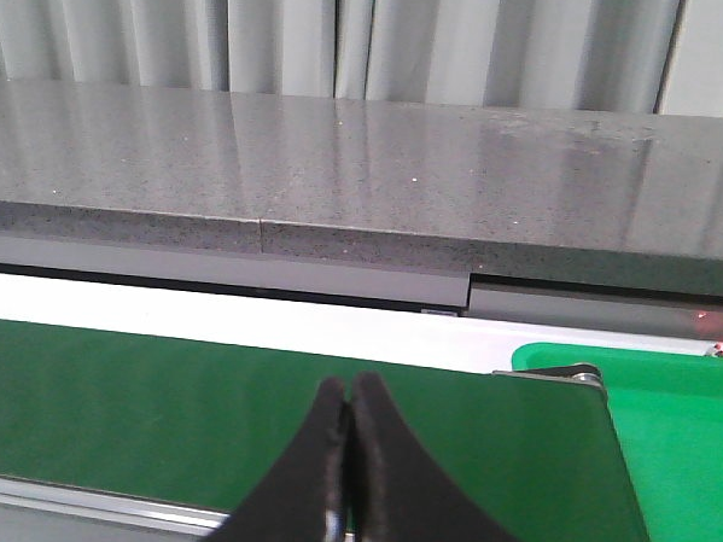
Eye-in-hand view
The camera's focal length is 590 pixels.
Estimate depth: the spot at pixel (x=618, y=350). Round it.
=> 0.53 m
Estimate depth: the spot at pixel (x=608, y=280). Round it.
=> 0.59 m
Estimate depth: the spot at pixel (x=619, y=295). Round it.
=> 0.61 m
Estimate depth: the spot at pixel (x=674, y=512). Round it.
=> 0.41 m
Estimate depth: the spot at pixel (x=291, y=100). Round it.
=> 1.11 m
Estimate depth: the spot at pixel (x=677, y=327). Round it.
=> 0.61 m
